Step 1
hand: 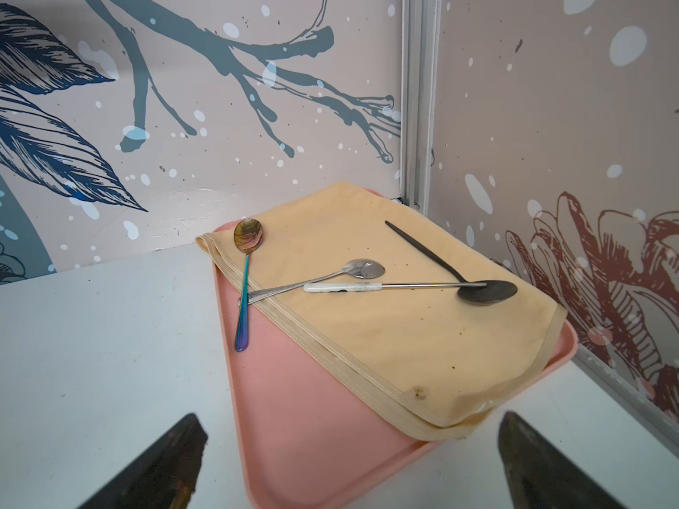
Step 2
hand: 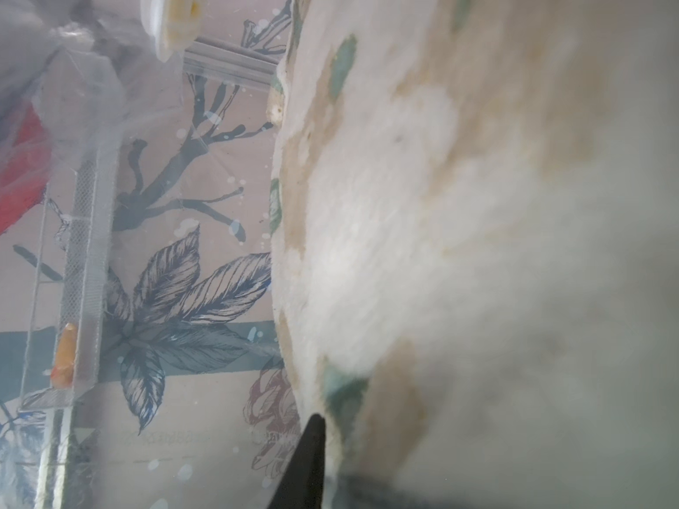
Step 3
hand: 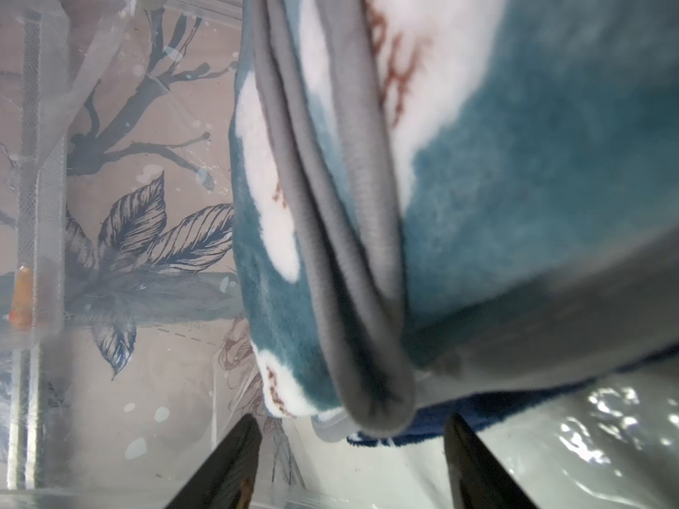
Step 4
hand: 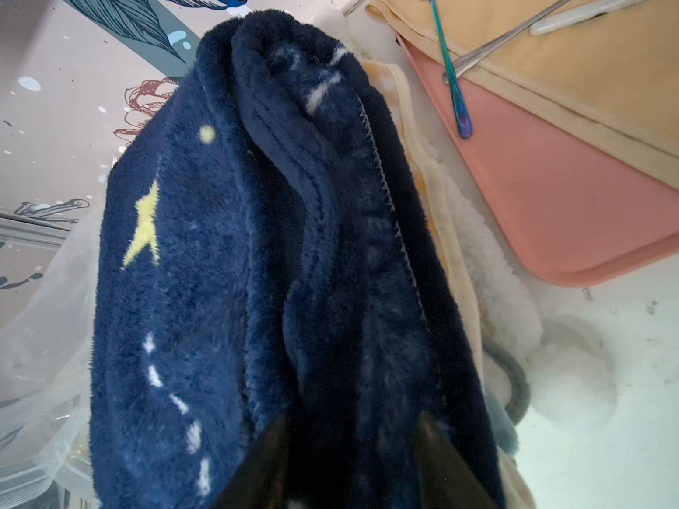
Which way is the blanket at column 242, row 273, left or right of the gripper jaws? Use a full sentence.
With the gripper as reference, the blanket at column 242, row 273 sits to the left.
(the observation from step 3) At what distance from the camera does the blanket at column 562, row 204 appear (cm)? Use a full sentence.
Looking through the camera, the blanket at column 562, row 204 is about 4.2 centimetres away.
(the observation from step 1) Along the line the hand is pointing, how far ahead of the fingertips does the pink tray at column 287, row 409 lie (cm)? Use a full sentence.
Looking down the gripper's axis, the fingertips are behind the pink tray at column 287, row 409 by 8.6 centimetres.
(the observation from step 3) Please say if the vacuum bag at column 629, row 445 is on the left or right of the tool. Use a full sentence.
To center on the vacuum bag at column 629, row 445, the arm must translate right.
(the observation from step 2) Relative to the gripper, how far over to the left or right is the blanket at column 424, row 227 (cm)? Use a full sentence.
Seen from the wrist camera, the blanket at column 424, row 227 is offset from the fingertips by 1.5 centimetres to the right.
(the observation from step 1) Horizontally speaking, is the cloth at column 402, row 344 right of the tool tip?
Yes.
